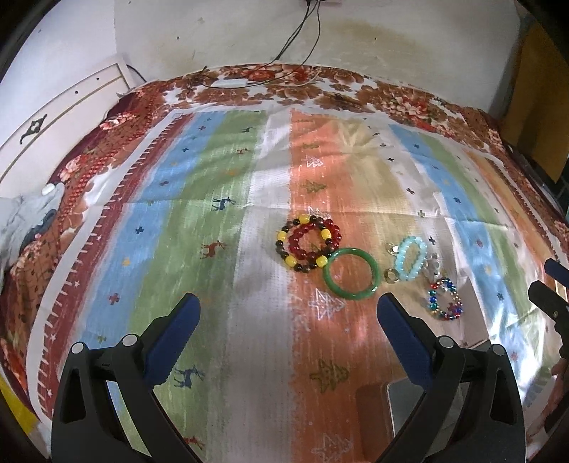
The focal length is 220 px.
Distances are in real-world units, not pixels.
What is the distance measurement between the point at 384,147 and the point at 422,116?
17.60 inches

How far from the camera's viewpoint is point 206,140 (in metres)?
0.447

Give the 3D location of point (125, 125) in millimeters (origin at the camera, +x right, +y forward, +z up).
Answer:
(-545, 511, 367)

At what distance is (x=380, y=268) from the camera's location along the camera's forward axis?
27.0cm

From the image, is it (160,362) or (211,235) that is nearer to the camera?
(160,362)

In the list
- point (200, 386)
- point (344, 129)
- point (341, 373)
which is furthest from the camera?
point (344, 129)

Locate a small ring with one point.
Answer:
[391, 276]

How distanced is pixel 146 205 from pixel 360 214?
35.4 centimetres

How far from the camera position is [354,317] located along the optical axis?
22.7 centimetres

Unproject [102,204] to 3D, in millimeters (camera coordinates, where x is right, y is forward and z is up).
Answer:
(-368, 315, 60)

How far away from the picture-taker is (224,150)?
41.9cm

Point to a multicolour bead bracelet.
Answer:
(445, 299)

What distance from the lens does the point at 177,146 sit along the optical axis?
1.417 ft

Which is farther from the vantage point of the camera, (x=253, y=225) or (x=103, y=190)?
(x=103, y=190)

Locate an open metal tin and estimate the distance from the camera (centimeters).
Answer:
(398,402), 15.8 centimeters

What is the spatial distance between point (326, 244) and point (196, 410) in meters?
0.248

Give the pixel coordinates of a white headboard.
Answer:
(53, 121)

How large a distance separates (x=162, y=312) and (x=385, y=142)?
58.5cm

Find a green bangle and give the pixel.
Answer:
(350,272)

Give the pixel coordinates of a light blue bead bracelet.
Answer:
(410, 258)

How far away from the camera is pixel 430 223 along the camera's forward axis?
0.324 meters

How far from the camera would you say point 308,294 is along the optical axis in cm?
24.3

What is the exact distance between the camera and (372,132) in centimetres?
51.9
